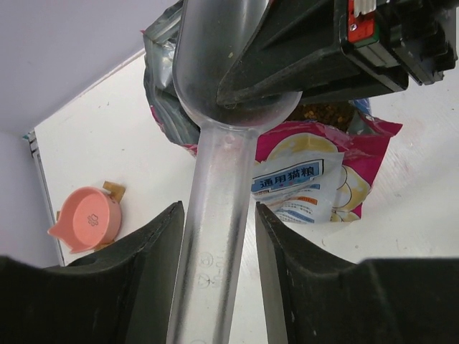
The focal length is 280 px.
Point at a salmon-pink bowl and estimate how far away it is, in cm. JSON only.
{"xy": [88, 223], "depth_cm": 58.6}
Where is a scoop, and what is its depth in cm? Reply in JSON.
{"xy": [217, 29], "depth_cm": 15.6}
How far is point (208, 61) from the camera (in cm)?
15.3
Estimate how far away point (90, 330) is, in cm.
5.8
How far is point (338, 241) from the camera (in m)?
0.462
